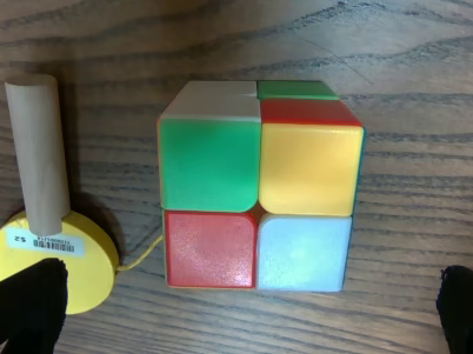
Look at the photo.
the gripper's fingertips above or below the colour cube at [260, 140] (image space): below
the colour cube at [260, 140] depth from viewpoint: 4 inches
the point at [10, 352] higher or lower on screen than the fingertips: lower
